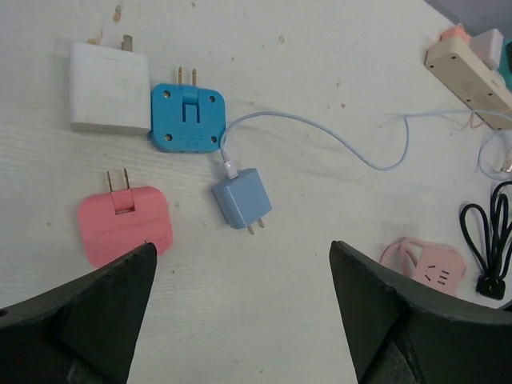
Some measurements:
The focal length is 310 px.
To get my fingers lined up with the pink square plug at (124, 225), which way and how far do I move sideways in cm? 9.6 cm left
With respect to the gripper, is the blue square plug at (186, 118) located on the left or on the right? left
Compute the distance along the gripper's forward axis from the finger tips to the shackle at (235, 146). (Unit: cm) not in frame
How far off are the gripper fingertips from the light blue charger at (241, 196) in cm? 13.2 cm
